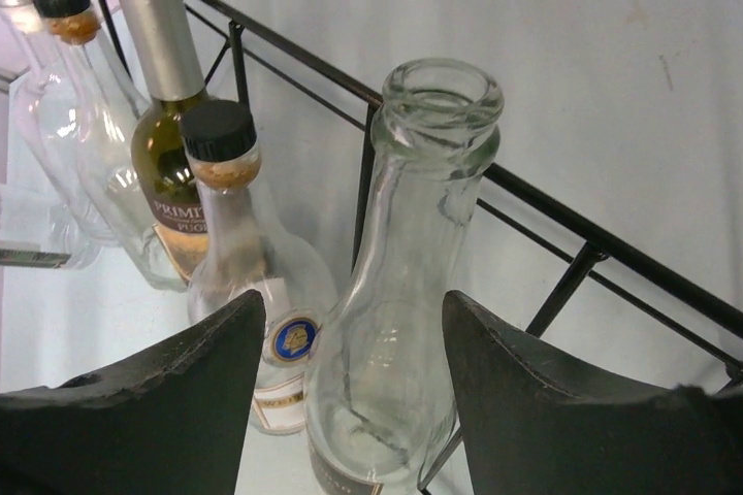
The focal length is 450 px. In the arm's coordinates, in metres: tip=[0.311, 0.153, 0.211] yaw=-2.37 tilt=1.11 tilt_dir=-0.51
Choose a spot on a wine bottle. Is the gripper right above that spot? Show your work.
Wine bottle: pixel (157, 20)
Going straight down, the gripper lands at: (495, 306)
Offset right in the image ≈ -0.093 m
Offset up in the image ≈ 0.130 m
Image right, in the arm's axes = (cos(yaw), sin(yaw)) = (cos(-2.37), sin(-2.37)) = (-0.717, -0.697)
Image up, in the arm's axes = (-sin(yaw), cos(yaw)) = (0.697, -0.717)
Move = offset right × image right + offset up × image up = -0.093 × (-0.717, -0.697) + 0.130 × (0.697, -0.717) = (0.157, -0.028) m
Goal = tip + move = (0.311, 0.153) + (0.157, -0.028) = (0.468, 0.125) m
Distance to move = √(0.157² + (-0.028)²) = 0.159 m
Lined up (within 0.02 m)? 0.159 ≥ 0.02, so no
